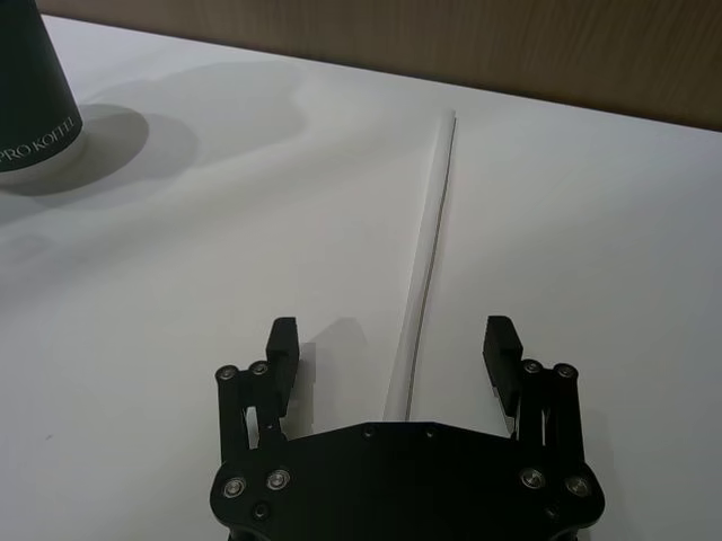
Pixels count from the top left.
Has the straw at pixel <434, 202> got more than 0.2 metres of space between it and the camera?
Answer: Yes.
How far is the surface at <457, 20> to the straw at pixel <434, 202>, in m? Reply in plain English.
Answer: Just about 0.130 metres.
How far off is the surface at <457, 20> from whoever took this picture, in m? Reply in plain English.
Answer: Close to 0.285 metres.
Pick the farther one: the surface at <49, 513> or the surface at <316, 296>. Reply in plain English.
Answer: My answer is the surface at <316, 296>.
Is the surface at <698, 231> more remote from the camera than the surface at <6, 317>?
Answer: Yes.
